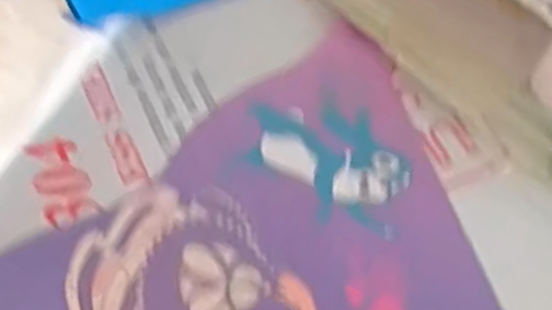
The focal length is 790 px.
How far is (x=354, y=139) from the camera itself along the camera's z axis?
28.08 inches

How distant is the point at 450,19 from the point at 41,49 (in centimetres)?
39.8

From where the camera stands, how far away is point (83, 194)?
0.649 metres

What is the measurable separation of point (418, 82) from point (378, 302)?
0.235m

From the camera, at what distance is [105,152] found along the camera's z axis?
0.673 meters

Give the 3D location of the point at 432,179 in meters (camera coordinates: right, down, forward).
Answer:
(0.136, 0.021, 0.701)

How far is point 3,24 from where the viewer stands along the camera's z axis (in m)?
0.713

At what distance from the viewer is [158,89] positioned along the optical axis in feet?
2.340

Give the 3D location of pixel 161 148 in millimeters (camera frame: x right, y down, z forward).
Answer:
(-100, -6, 685)

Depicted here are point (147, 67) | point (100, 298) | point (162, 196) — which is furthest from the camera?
point (147, 67)

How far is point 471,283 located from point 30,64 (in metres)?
0.420

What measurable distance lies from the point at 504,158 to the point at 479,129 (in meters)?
0.036

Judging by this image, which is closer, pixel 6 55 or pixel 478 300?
pixel 478 300

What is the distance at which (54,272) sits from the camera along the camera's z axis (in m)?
0.606

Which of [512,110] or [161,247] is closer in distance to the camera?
[161,247]

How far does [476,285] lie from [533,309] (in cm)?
4.7

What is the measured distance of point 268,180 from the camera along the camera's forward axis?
678 mm

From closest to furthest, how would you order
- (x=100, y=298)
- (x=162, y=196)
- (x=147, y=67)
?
(x=100, y=298), (x=162, y=196), (x=147, y=67)

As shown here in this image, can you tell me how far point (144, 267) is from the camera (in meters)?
0.620

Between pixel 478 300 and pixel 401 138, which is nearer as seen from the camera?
pixel 478 300

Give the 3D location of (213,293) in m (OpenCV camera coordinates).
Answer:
(-0.049, 0.107, 0.611)

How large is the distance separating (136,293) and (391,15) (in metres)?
0.378

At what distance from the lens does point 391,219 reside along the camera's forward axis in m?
0.669
